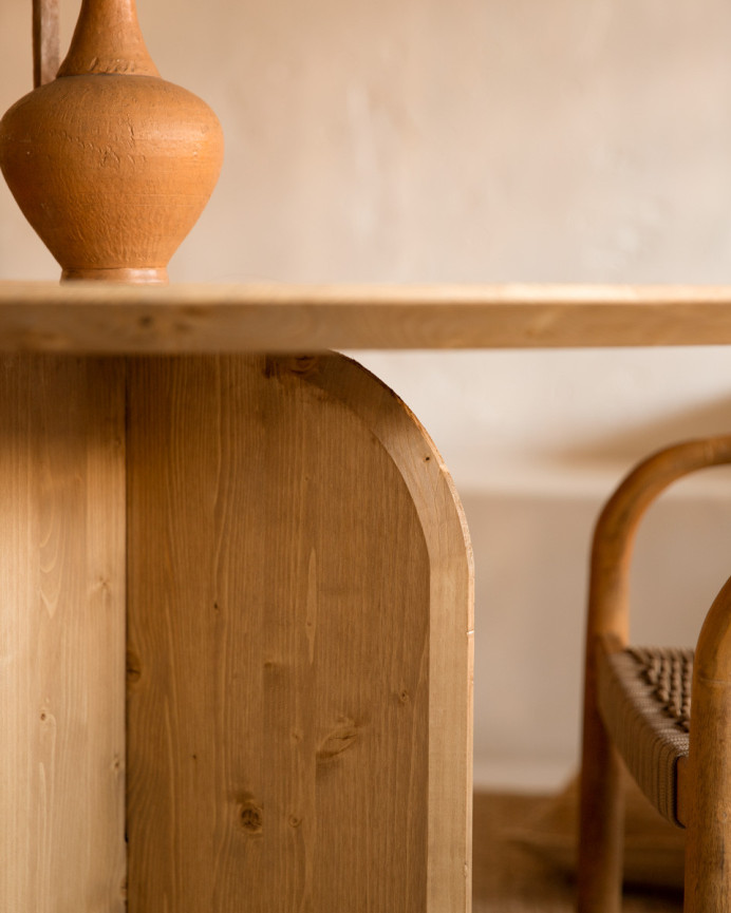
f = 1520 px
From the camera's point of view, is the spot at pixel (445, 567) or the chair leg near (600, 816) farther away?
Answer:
chair leg near (600, 816)
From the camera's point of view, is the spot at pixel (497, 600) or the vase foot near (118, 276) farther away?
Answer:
spot at pixel (497, 600)
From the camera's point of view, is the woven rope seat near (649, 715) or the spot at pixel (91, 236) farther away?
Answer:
woven rope seat near (649, 715)
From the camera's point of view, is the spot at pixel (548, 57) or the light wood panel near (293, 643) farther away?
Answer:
spot at pixel (548, 57)
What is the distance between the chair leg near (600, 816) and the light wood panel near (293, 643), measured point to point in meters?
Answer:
0.47
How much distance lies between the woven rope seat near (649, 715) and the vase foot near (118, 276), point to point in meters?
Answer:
0.58
